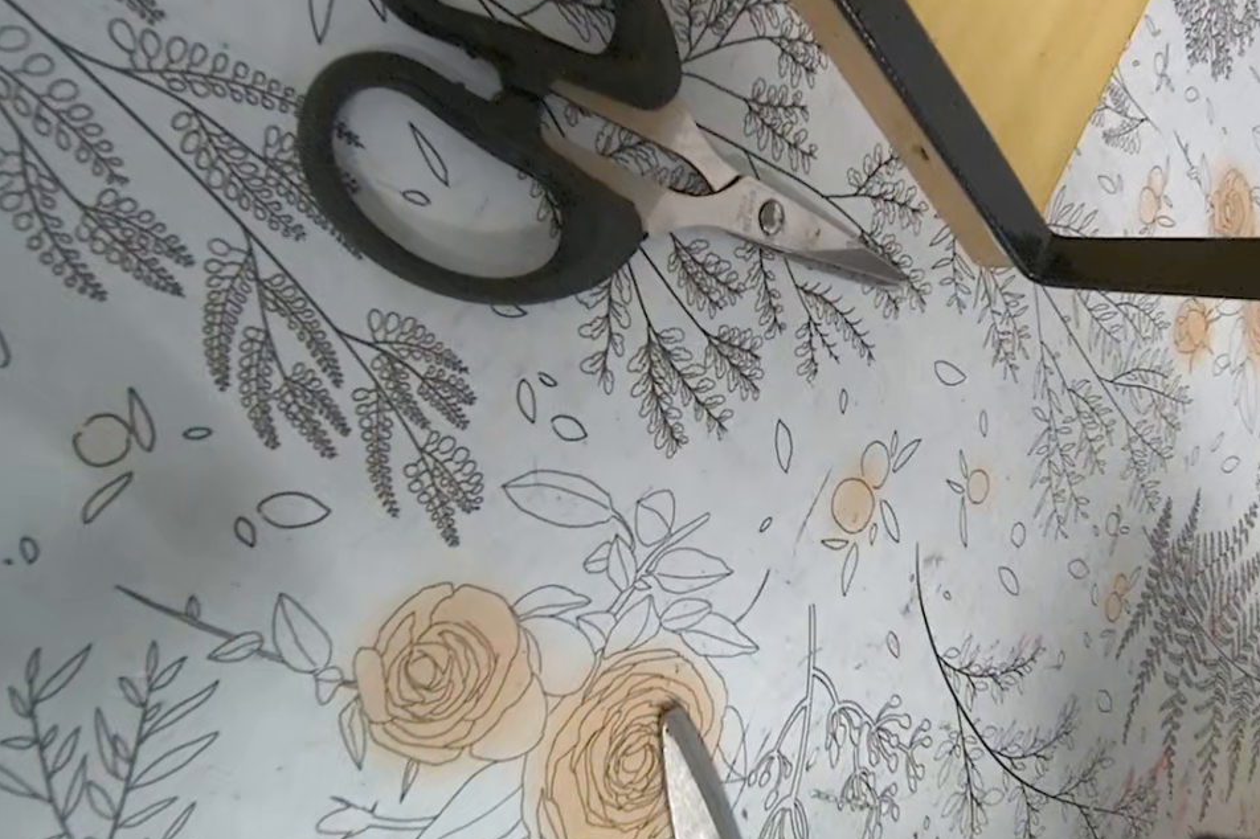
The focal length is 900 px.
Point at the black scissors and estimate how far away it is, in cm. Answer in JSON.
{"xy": [610, 208], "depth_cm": 14.1}
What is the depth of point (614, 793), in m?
0.160
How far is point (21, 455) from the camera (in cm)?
10.4
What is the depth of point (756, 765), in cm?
18.1
